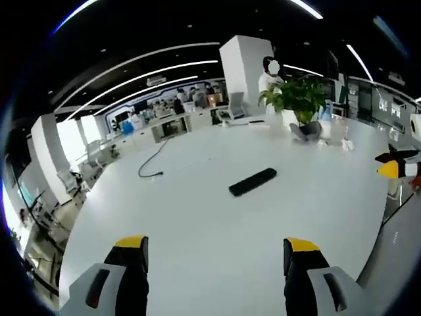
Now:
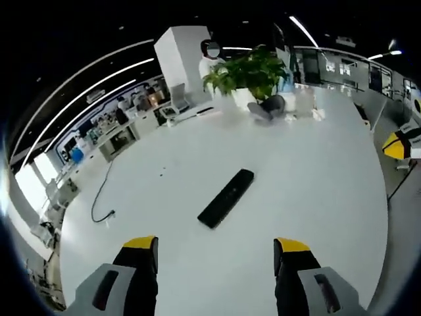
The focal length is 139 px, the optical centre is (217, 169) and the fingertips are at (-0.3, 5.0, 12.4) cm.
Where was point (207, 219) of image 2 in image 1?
[234, 190]
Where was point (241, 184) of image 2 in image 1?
[266, 176]
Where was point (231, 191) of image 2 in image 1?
[258, 178]
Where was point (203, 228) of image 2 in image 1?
[229, 196]
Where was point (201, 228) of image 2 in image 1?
[228, 195]
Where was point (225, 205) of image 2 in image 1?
[250, 185]
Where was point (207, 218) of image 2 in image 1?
[234, 189]
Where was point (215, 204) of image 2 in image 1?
[243, 183]
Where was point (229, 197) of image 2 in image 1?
[255, 182]
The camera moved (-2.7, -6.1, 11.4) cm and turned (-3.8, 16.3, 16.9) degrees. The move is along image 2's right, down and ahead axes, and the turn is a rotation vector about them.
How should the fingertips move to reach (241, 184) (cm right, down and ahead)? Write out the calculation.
Match in image 1: (266, 176)
Lens distortion: small
With the camera's turn undone = (266, 176) rotated by (3.8, -16.3, -16.9) degrees = (224, 159)
Shift in y = 159 − 184 = -25 px
Pixels from centre = 159 − 169 = -10 px
Depth = (focal length × move down − pixels from centre × move ahead) / shift = (139 × (-6.1) − (-10) × 11.4) / (-25) = (-847.9 − (-114)) / (-25) = -733.9 / (-25) = 29.4 cm
Right of the camera ≈ 5.1 cm
Down from the camera ≈ 3.0 cm
From the fingertips = (right, down, depth) − fingertips = (5.1, 3.0, 29.4) − (-0.3, 5.0, 12.4) = (5.4, -2.0, 17.0) cm
Would the fingertips close on that exact spot? no
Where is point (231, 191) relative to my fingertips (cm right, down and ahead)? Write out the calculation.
Match in image 1: (258, 178)
Lens distortion: small
With the camera's turn undone = (258, 178) rotated by (3.8, -16.3, -16.9) degrees = (217, 163)
Shift in y = 163 − 191 = -28 px
Pixels from centre = 163 − 169 = -6 px
Depth = (focal length × move down − pixels from centre × move ahead) / shift = (139 × (-6.1) − (-6) × 11.4) / (-28) = (-847.9 − (-68.4)) / (-28) = -779.5 / (-28) = 27.8 cm
Right of the camera = (x − centre x) × depth / focal length = (231 − 217) × 27.8 / 139 = 2.8 cm
Down from the camera = (y − centre y) × depth / focal length = (191 − 169) × 27.8 / 139 = 4.4 cm
From the fingertips = (right, down, depth) − fingertips = (2.8, 4.4, 27.8) − (-0.3, 5.0, 12.4) = (3.1, -0.6, 15.4) cm
Would the fingertips close on that exact spot? no
